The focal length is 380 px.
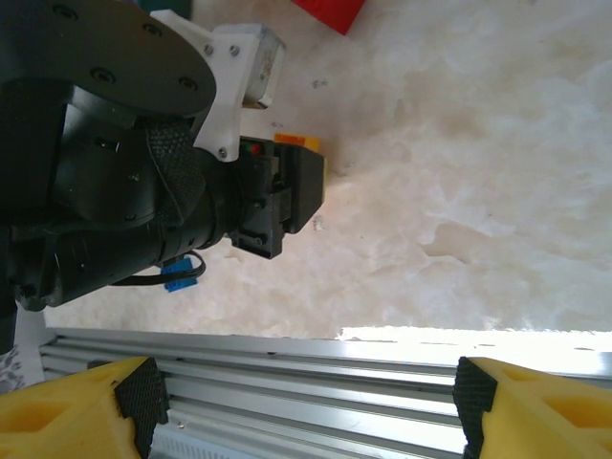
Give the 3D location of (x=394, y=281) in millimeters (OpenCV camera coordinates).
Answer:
(68, 37, 288)

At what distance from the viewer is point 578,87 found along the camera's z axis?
0.210 m

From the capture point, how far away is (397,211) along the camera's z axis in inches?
11.02

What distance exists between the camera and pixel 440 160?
258mm

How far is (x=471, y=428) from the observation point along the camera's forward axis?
0.281ft

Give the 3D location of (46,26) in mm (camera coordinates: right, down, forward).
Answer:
(-69, -55, 98)

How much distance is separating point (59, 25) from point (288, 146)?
137 mm

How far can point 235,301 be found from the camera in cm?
39.1

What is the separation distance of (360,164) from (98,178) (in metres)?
0.208

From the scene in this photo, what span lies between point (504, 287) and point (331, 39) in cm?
22.2

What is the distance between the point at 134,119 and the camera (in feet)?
0.345

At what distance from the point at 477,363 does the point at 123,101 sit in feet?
0.361

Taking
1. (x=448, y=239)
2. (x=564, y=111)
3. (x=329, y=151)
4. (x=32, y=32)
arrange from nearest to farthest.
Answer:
(x=32, y=32) < (x=564, y=111) < (x=448, y=239) < (x=329, y=151)

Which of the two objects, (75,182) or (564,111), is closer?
(75,182)

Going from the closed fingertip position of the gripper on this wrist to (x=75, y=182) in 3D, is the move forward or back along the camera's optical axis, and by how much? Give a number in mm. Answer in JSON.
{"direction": "forward", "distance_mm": 24}

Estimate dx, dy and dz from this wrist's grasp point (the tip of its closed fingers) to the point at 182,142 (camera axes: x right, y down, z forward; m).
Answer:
(-0.041, -0.065, 0.028)

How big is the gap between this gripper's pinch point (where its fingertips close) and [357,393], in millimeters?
253

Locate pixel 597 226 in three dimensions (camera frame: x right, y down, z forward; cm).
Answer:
(16.6, -0.4, 21.2)

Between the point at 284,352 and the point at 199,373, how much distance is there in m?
0.144

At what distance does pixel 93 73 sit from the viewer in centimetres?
10.1

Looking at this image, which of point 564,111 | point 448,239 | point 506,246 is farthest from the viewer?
point 448,239

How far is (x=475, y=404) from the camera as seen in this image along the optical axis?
0.275ft

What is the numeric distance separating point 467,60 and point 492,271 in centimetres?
13.8

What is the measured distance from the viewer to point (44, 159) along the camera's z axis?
0.352 feet

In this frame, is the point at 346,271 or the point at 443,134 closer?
the point at 443,134

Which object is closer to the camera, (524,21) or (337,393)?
(524,21)

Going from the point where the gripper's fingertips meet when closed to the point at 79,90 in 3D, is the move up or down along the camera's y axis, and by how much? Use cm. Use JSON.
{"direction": "up", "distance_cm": 7.2}
